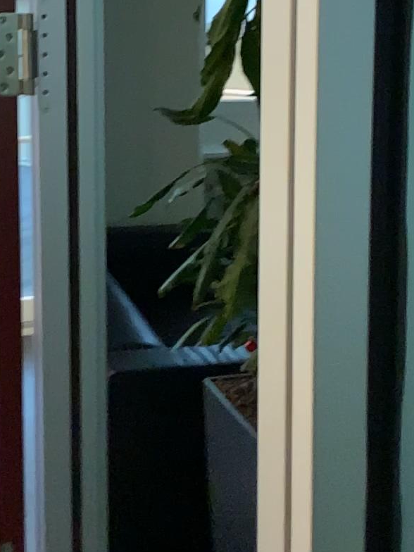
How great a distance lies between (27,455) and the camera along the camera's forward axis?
1.72 meters

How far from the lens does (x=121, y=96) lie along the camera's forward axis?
4.74 meters

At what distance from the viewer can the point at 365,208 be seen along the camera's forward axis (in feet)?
2.10

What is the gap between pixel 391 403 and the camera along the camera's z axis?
2.22ft

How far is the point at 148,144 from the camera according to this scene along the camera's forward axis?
476 cm

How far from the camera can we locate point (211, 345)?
2.74m

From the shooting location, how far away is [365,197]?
0.64 metres

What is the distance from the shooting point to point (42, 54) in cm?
157
